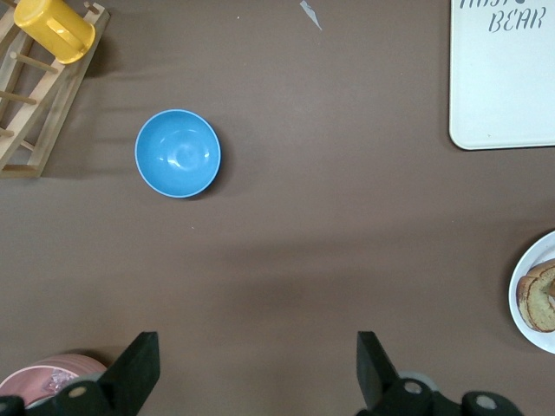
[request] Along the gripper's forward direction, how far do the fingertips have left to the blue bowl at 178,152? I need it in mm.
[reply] 400 millimetres.
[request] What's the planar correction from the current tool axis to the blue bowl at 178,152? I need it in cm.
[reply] Left 15.8 centimetres, up 12.6 centimetres.
